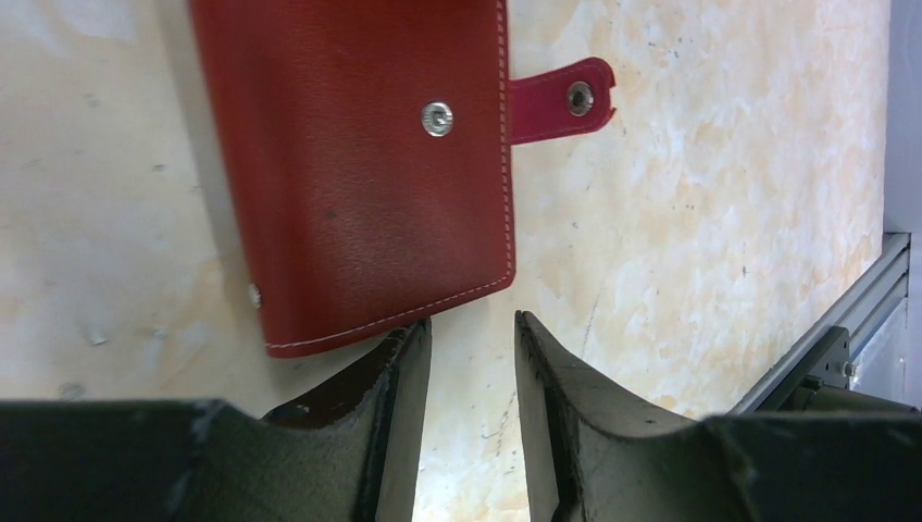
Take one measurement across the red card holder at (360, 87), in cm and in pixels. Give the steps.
True size ≈ 7.5 cm
Opposite edges: (228, 179), (509, 157)
Apparent size = √((509 - 228)² + (179 - 157)²) = 282 px
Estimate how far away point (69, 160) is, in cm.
9.8
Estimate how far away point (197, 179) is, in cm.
11.2
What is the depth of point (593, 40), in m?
0.188
